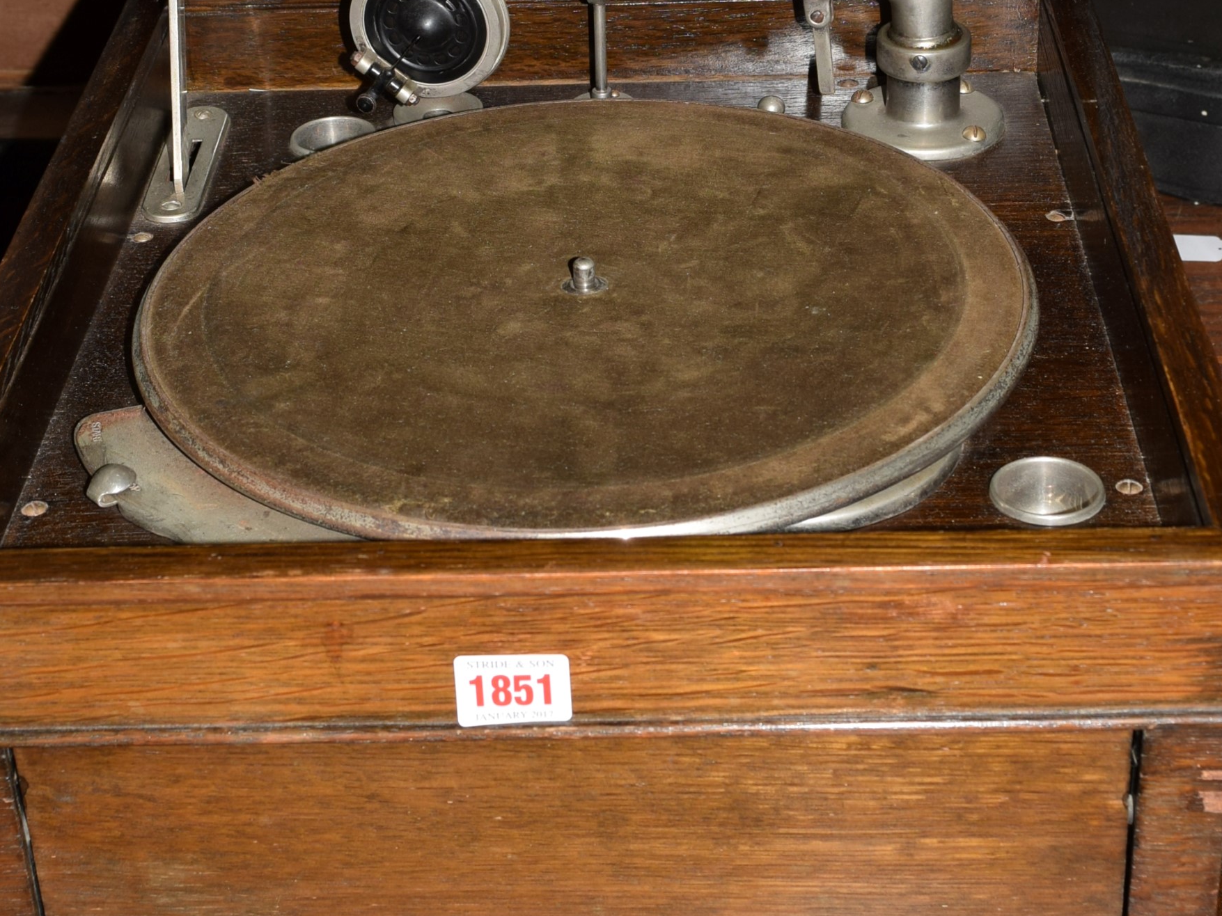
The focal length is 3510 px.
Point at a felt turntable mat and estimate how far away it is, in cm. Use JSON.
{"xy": [610, 388], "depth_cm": 109.7}
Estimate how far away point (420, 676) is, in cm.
102.7
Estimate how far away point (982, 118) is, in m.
1.297
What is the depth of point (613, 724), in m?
1.036
